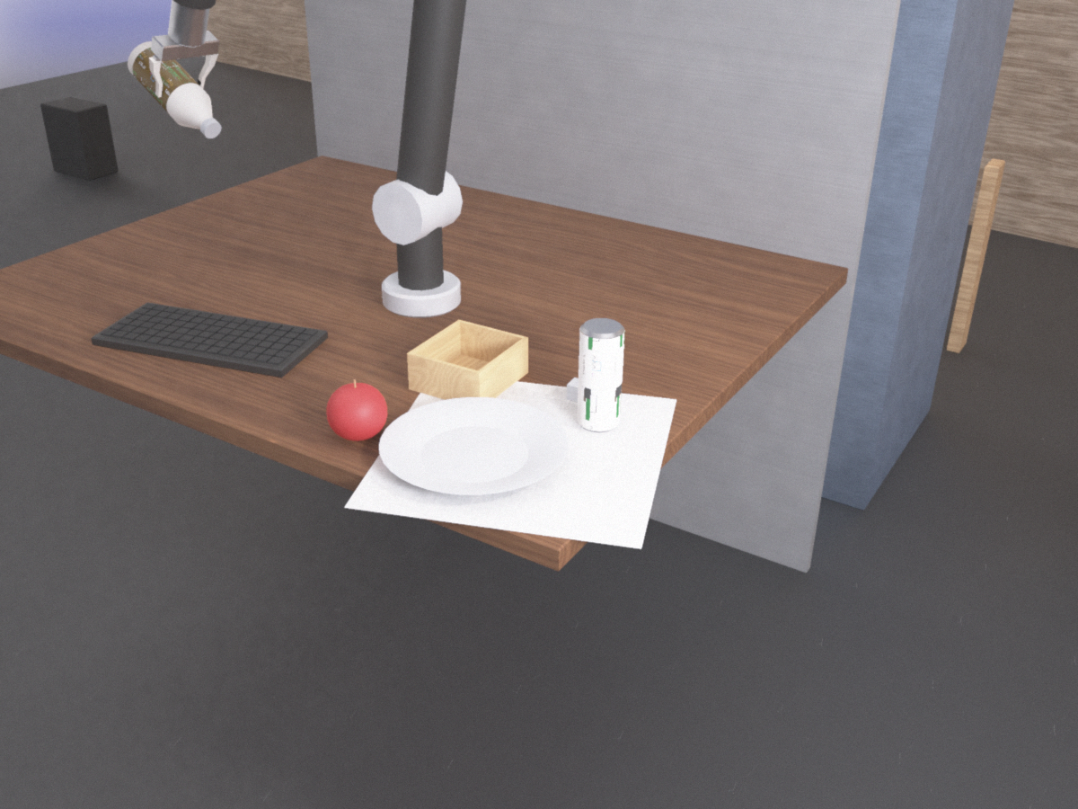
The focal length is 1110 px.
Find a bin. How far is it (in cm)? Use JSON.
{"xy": [471, 354], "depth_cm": 153.7}
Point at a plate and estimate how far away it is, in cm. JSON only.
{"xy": [473, 446], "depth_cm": 132.9}
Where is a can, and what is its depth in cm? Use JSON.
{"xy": [600, 374], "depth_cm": 132.5}
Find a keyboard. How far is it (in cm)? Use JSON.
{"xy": [212, 339], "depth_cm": 154.9}
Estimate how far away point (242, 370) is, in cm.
150.1
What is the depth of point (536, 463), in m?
1.286
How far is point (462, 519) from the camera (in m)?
1.204
